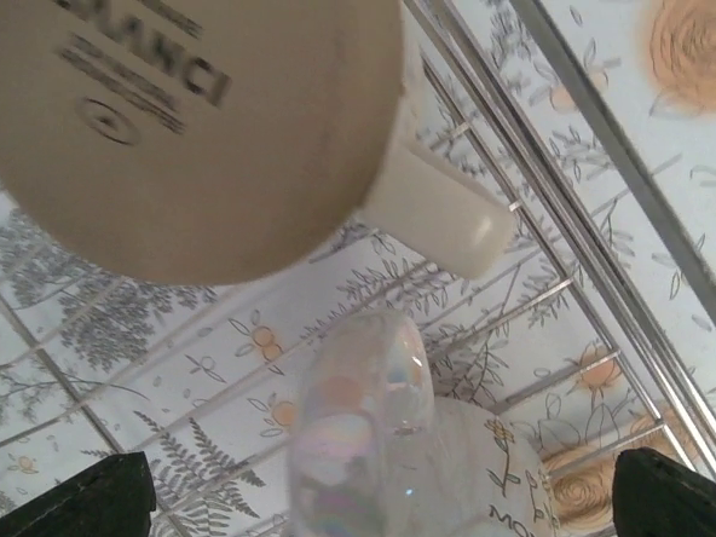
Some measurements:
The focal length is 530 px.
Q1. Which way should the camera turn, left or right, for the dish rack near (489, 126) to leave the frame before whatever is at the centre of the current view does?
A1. left

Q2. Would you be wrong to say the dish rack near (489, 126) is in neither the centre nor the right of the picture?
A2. yes

